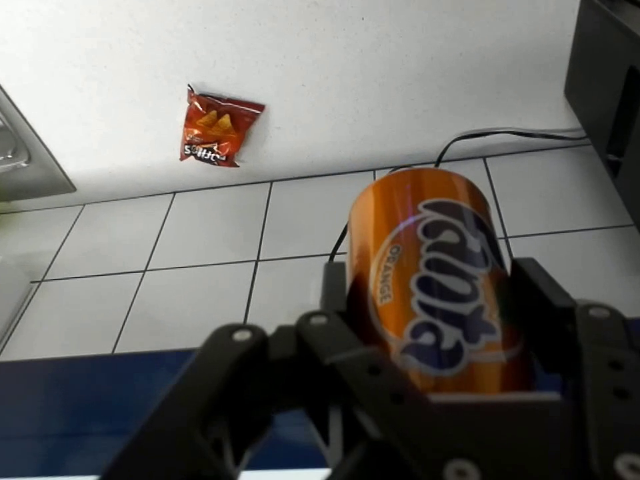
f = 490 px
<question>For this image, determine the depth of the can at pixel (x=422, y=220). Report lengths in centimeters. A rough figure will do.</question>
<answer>15</answer>
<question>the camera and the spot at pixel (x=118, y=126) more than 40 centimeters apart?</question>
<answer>Yes.</answer>
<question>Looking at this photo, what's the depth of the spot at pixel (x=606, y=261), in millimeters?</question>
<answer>678</answer>
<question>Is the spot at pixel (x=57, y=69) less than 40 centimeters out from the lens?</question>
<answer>No.</answer>
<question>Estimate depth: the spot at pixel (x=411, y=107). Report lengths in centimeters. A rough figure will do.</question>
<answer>81</answer>
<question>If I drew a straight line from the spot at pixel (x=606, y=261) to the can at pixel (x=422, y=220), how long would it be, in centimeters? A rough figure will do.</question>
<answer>65</answer>
